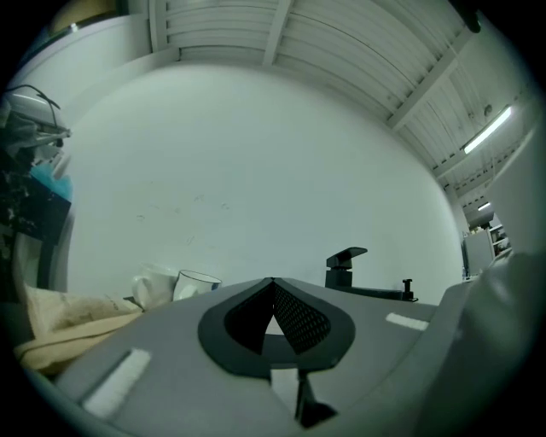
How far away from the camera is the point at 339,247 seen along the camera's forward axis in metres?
0.32

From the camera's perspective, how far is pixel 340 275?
22.3 centimetres

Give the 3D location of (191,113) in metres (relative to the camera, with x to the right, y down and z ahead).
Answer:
(-0.344, -0.437, 0.400)

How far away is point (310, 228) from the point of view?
12.85 inches

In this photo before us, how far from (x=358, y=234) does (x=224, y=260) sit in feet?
1.26

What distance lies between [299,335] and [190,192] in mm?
343

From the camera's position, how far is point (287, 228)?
31.1 cm

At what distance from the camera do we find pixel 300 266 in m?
0.28

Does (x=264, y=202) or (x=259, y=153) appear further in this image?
(x=259, y=153)

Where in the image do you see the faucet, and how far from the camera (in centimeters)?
(345,265), 23.2 centimeters

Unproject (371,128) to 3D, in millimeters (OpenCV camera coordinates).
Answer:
(892, -803, 863)

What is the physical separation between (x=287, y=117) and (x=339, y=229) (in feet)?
1.81

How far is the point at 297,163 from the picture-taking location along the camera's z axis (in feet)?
1.34

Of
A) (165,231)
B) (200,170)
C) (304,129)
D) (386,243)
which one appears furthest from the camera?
(304,129)

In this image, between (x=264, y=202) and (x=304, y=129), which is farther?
(x=304, y=129)

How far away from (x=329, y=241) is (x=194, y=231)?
334mm

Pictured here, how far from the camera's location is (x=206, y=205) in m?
0.28

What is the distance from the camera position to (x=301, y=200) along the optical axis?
0.35 meters
